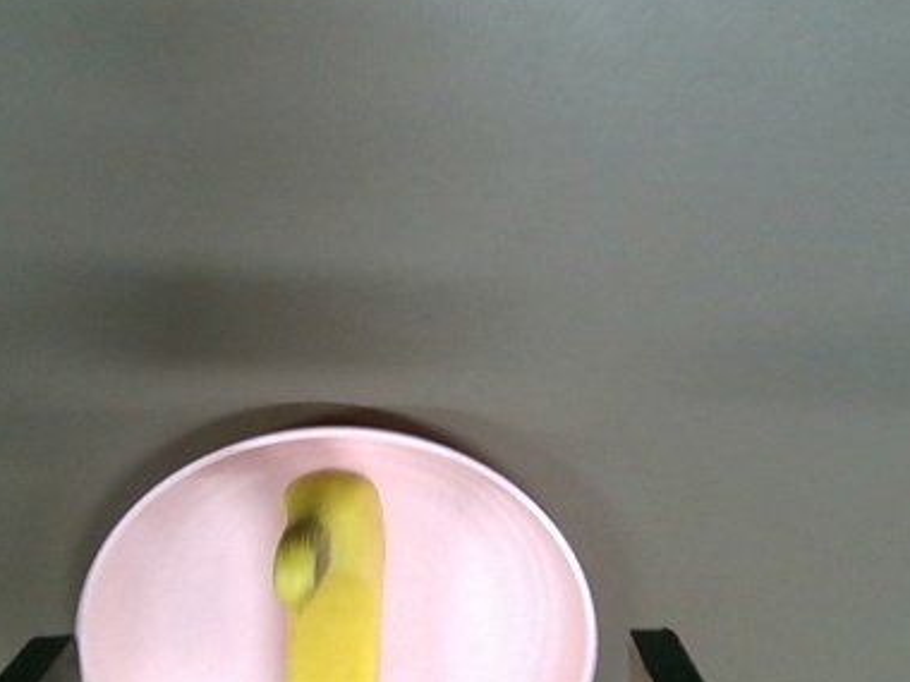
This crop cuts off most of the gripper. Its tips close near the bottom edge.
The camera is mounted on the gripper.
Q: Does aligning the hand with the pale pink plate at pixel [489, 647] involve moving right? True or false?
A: True.
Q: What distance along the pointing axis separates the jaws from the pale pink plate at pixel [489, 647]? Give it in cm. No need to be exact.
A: Around 20 centimetres forward.
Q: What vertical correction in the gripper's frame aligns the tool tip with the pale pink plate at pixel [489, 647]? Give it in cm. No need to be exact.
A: Move the gripper 10 centimetres down.
